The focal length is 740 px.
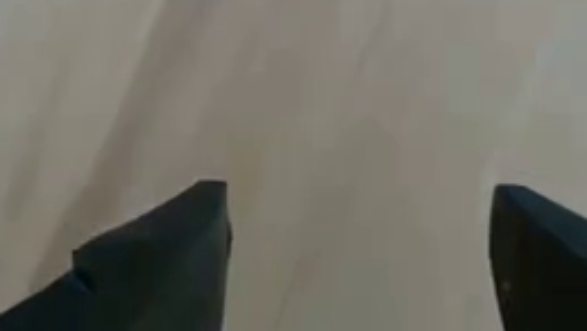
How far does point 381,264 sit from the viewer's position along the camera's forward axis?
0.553 ft

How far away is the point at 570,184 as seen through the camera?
16.9 cm

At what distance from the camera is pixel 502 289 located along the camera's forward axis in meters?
0.098

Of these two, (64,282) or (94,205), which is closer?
(64,282)

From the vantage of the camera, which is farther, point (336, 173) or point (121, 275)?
point (336, 173)

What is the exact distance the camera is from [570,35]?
0.169 m

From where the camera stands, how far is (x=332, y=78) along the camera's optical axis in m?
0.168

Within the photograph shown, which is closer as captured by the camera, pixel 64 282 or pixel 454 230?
pixel 64 282

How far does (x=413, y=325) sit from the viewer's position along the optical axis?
169 millimetres

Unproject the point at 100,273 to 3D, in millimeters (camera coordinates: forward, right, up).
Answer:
(76, -20, -11)

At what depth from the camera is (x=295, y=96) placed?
16.8 centimetres

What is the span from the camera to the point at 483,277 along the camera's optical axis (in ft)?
0.554

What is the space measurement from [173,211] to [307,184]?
75mm

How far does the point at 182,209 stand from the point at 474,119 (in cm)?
9.3

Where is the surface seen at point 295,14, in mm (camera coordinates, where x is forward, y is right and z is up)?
(168, 0, 35)

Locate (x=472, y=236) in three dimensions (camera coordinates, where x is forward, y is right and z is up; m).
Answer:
(0.169, 0.040, -0.016)

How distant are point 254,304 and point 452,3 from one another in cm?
8.2

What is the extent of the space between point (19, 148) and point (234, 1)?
0.060m

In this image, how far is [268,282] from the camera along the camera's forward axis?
0.551 feet
